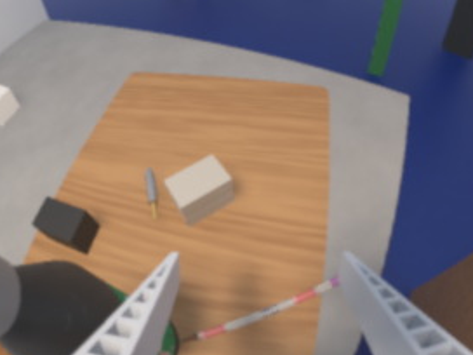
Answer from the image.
Question: What is the Euclidean distance from the gripper fingertips to the bottle located at (33,312)?
(A) 3.9 cm
(B) 6.2 cm
(C) 9.9 cm
Answer: (C)

Question: What is the Euclidean distance from the gripper fingertips to the block located at (200,190)?
(A) 11.6 cm
(B) 20.1 cm
Answer: (A)

Question: What is the Euclidean distance from the gripper fingertips to the pencil?
(A) 38.6 cm
(B) 19.4 cm
(C) 4.9 cm
(D) 9.7 cm
Answer: (D)

Question: What is the Euclidean distance from the gripper fingertips to the block located at (66,225)?
(A) 9.2 cm
(B) 18.5 cm
(C) 37.2 cm
Answer: (B)

Question: What is the Euclidean distance from the gripper fingertips to the plug?
(A) 9.9 cm
(B) 47.7 cm
(C) 28.3 cm
(D) 16.8 cm
Answer: (D)

Question: What is the Euclidean distance from the gripper fingertips to pixel (294,334)?
(A) 11.1 cm
(B) 5.4 cm
(C) 22.6 cm
Answer: (A)

Question: Pixel (308,143): nearer than 40 cm to the end effector's fingertips?
(A) No
(B) Yes
Answer: (B)

